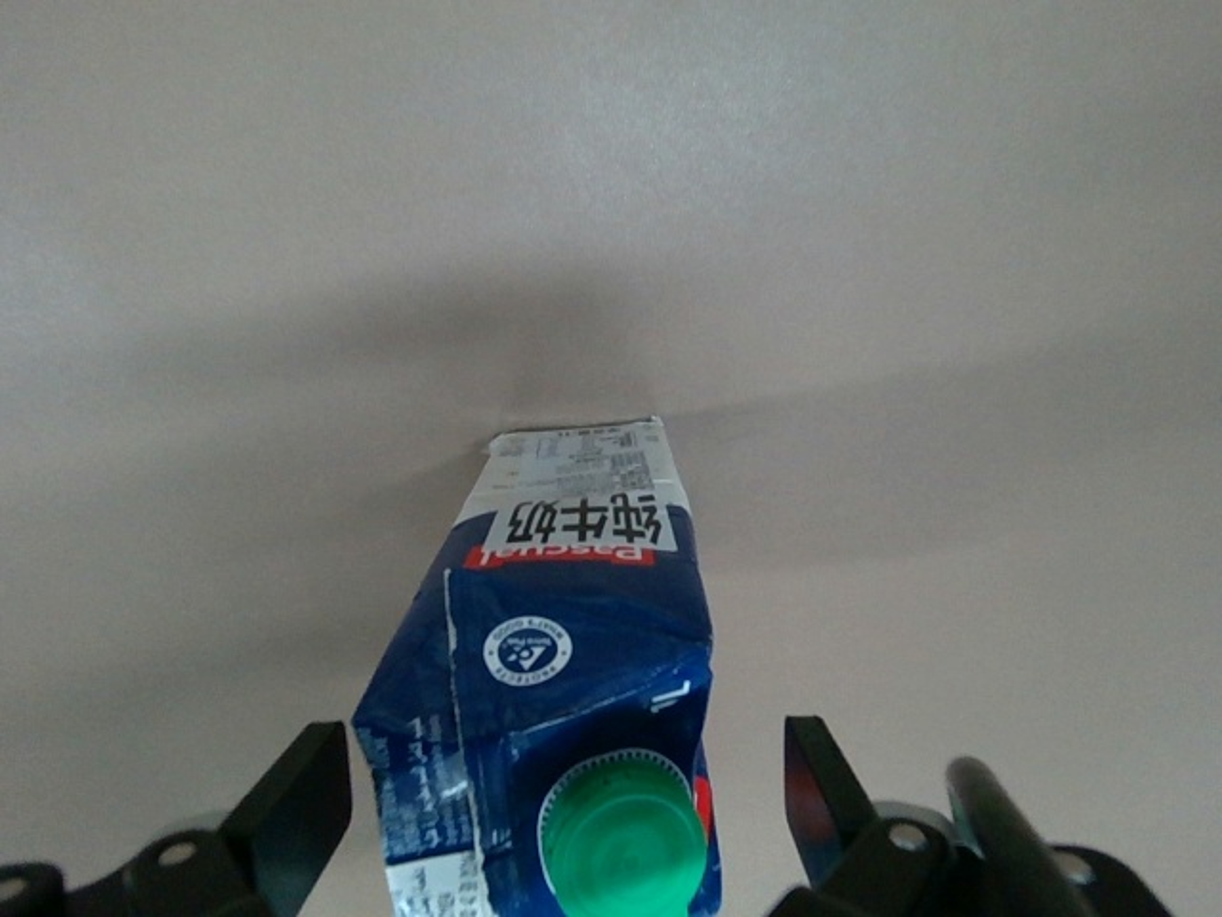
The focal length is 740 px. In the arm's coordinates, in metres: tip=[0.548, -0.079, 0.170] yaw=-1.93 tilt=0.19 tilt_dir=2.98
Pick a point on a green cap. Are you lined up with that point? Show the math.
Green cap: at (615, 845)
Where the gripper would land: (567, 730)
Gap right in the picture ≈ 0.009 m
Gap up in the picture ≈ 0.001 m
Picture right, in the arm's axes = (cos(yaw), sin(yaw)) = (cos(-1.93), sin(-1.93)) = (-0.352, -0.936)
Picture up, in the arm's axes = (-sin(yaw), cos(yaw)) = (0.936, -0.352)
Move = gap right * picture right + gap up * picture up = 0.009 * (-0.352, -0.936) + 0.001 * (0.936, -0.352) = (-0.002, -0.009) m
Target = tip + move = (0.548, -0.079) + (-0.002, -0.009) = (0.546, -0.088) m
Length of the move = sqrt((-0.002)^2 + (-0.009)^2) = 0.009 m
Lined up (within 0.02 m)? 0.009 < 0.02, so yes
